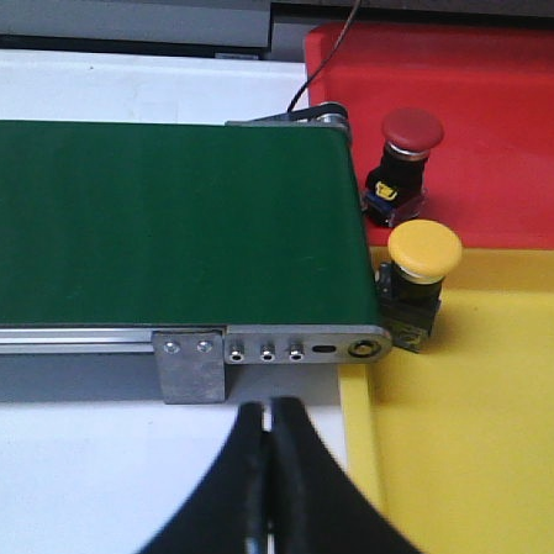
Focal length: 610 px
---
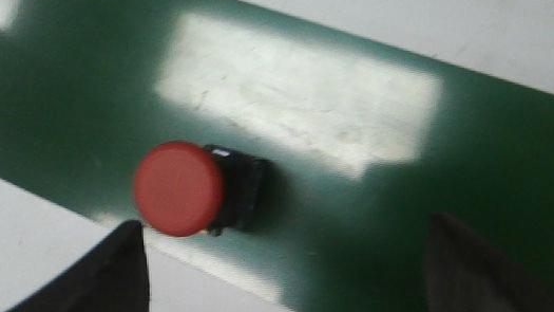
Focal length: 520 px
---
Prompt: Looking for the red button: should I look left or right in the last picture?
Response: left

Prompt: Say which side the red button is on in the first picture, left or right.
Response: right

